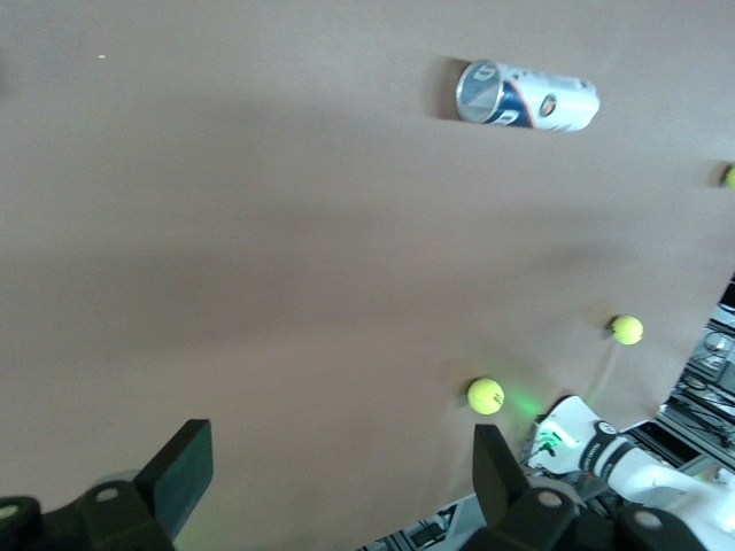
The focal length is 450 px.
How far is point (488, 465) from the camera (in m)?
0.129
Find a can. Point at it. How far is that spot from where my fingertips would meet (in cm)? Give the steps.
Where the fingertips would meet: at (343, 448), depth ≈ 16.4 cm
Can: at (501, 94), depth ≈ 54.0 cm
Forward = object depth − fingertip depth = 54.0 − 16.4 = 37.6 cm
Right of the fingertips ≈ 16.9 cm
Down from the fingertips ≈ -28.9 cm
Total distance = √(forward² + right² + down²) = √(37.6² + 16.9² + (-28.9)²) = 50.3 cm
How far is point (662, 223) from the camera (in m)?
1.014
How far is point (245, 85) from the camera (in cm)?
45.1
